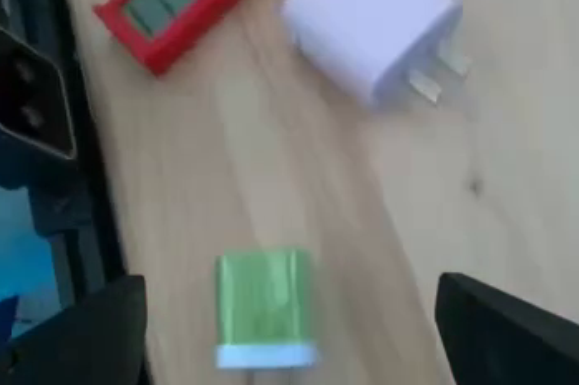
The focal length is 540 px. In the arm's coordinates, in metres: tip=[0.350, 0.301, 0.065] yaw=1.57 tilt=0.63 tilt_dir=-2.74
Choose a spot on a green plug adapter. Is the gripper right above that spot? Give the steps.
Green plug adapter: pixel (262, 306)
Where the gripper would land: (341, 307)
Error right in the image ≈ -0.020 m
Error up in the image ≈ 0.000 m
Image right, in the arm's axes = (cos(yaw), sin(yaw)) = (cos(1.57), sin(1.57)) = (0.001, 1.000)
Image up, in the arm's axes = (-sin(yaw), cos(yaw)) = (-1.000, 0.001)
Move = error right * image right + error up * image up = -0.020 * (0.001, 1.000) + 0.000 * (-1.000, 0.001) = (0.000, -0.020) m
New position = tip + move = (0.350, 0.301) + (0.000, -0.020) = (0.350, 0.281) m
Distance to move = sqrt(0.000^2 + (-0.020)^2) = 0.02000 m
Lined up (within 0.02 m)? 0.02000 >= 0.02, so no
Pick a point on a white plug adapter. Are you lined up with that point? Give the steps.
White plug adapter: pixel (370, 14)
Where the gripper would land: (341, 307)
Error right in the image ≈ 0.015 m
Error up in the image ≈ 0.091 m
Image right, in the arm's axes = (cos(yaw), sin(yaw)) = (cos(1.57), sin(1.57)) = (0.001, 1.000)
Image up, in the arm's axes = (-sin(yaw), cos(yaw)) = (-1.000, 0.001)
Move = error right * image right + error up * image up = 0.015 * (0.001, 1.000) + 0.091 * (-1.000, 0.001) = (-0.091, 0.015) m
New position = tip + move = (0.350, 0.301) + (-0.091, 0.015) = (0.259, 0.316) m
Distance to move = sqrt((-0.091)^2 + 0.015^2) = 0.092 m
Lined up (within 0.02 m)? 0.092 >= 0.02, so no
